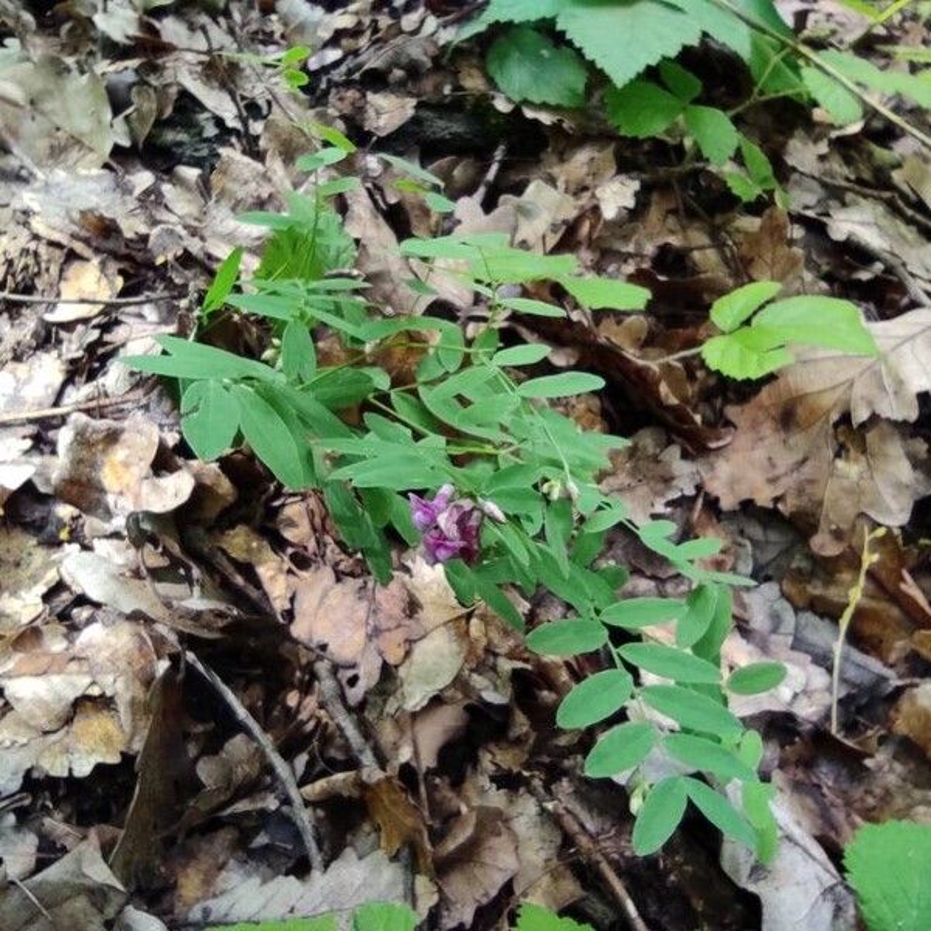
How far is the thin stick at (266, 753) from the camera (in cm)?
34.0
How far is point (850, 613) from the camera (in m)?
0.454
